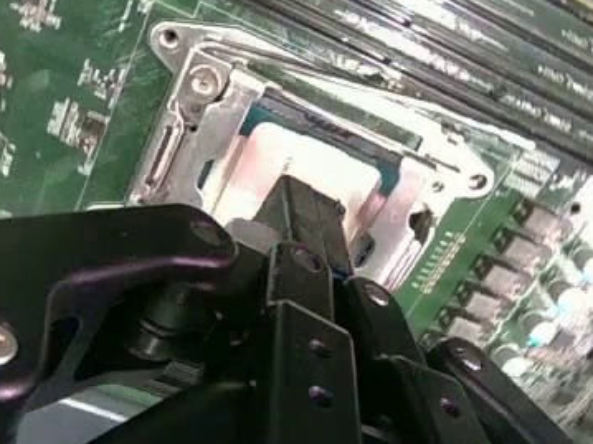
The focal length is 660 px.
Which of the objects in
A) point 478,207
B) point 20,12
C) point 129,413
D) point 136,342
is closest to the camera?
point 136,342

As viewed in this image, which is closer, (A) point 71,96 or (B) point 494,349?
(A) point 71,96

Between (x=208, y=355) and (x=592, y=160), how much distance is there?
13.1cm

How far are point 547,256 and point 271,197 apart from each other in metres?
0.09

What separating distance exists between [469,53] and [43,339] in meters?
0.14

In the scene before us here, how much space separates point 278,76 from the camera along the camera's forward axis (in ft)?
0.56

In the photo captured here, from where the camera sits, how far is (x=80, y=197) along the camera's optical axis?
7.34 inches

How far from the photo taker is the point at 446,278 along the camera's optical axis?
0.21 m

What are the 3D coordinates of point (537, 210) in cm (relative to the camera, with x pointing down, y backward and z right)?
(-0.3, -19.2, 6.9)

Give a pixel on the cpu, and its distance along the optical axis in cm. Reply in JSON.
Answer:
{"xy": [281, 159], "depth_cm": 17.7}

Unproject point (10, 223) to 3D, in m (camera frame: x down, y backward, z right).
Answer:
(0.000, -0.090, -0.040)

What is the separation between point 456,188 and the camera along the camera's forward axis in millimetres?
191

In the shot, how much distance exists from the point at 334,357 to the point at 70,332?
0.128 feet

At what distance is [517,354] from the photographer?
21.8 cm

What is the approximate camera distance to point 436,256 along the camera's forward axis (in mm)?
204

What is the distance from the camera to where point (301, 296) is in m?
0.12

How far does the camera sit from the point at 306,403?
8.2cm

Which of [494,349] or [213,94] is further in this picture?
[494,349]
